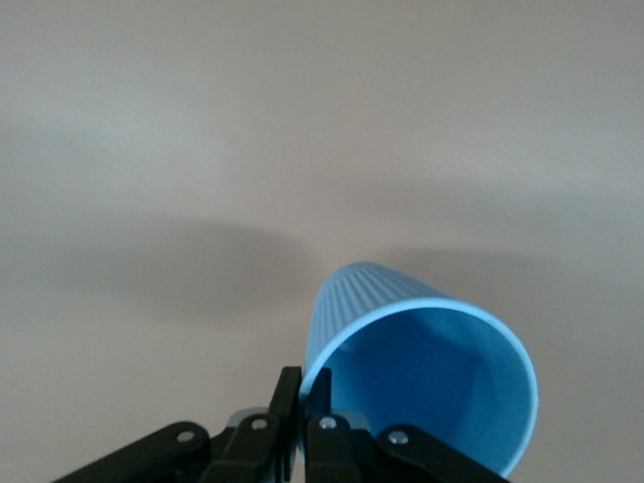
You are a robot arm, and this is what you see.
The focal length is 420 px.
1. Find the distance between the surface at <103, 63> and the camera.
Roughly 29.6 centimetres.
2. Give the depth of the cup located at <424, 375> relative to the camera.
About 20.8 centimetres.
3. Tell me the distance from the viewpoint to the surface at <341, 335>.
Approximately 12.5 centimetres.
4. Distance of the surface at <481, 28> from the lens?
30.1 centimetres from the camera.
